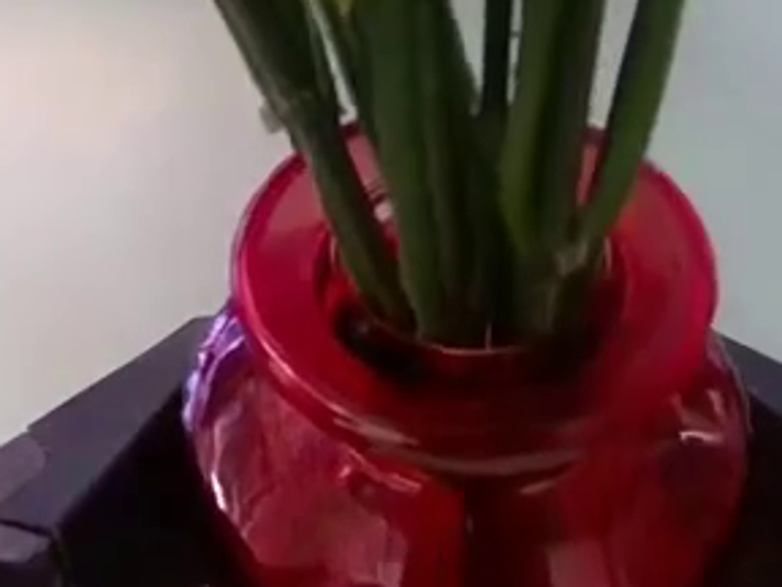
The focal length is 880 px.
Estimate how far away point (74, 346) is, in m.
0.206
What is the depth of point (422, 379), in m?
0.071
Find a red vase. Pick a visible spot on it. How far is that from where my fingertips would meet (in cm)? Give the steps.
Where the fingertips would meet: pixel (446, 365), depth: about 11.0 cm
Red vase: pixel (473, 506), depth: about 6.9 cm
Forward = object depth - fingertip depth = 6.9 - 11.0 = -4.1 cm
Right of the fingertips: about -0.2 cm
Down from the fingertips: about 0.4 cm
Total distance = sqrt(forward^2 + right^2 + down^2) = sqrt((-4.1)^2 + (-0.2)^2 + 0.4^2) = 4.1 cm
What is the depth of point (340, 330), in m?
0.074
